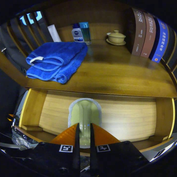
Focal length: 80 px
Is the folded blue towel at <56, 61> located more distant from the camera compared to the wooden drawer at <32, 108>? Return a boolean.
false
Is the saucer at <116, 44> located more distant from the camera compared to the countertop at <123, 73>? Return a boolean.
true
Is the spot at <22, 76> located more distant from the camera compared to the spot at <69, 131>? Return a boolean.
true
Is the spot at <82, 77> located more distant from the camera compared to the spot at <86, 139>? Return a boolean.
true
